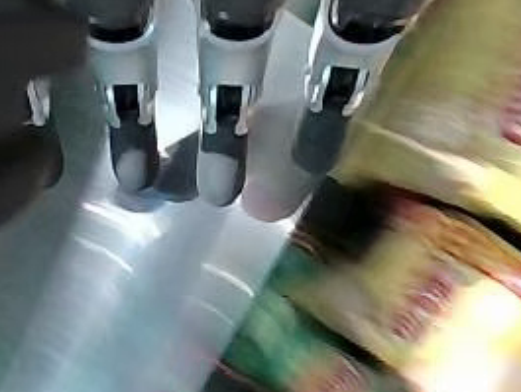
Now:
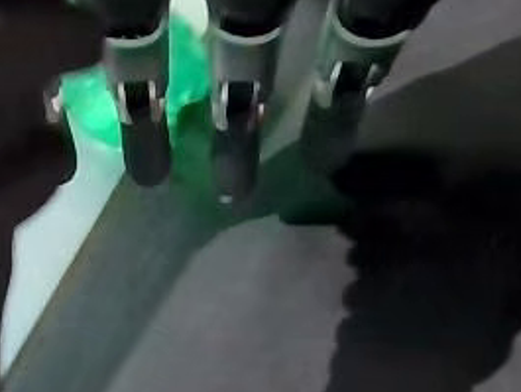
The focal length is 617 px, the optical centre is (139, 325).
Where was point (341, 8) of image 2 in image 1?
on the gripper
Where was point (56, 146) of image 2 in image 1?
on the gripper
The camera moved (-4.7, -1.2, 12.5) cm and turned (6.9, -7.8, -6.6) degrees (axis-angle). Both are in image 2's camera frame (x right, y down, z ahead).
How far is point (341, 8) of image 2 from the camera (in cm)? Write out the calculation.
Same point in image 1: it moves with the camera, so can't triangulate
Depth by eye ≈ 11.1 cm
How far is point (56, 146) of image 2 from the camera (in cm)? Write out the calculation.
Same point in image 1: it moves with the camera, so can't triangulate
Depth by eye ≈ 6.4 cm
